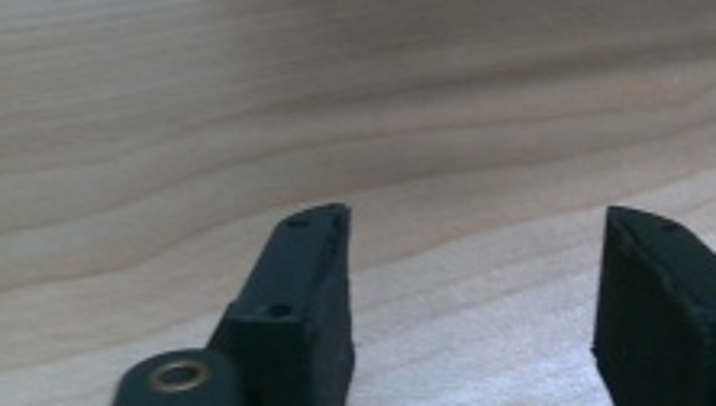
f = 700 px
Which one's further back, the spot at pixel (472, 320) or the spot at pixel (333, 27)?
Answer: the spot at pixel (333, 27)
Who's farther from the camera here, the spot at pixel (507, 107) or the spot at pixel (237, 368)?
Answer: the spot at pixel (507, 107)
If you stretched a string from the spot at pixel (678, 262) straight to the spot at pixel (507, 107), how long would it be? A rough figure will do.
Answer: 9 centimetres
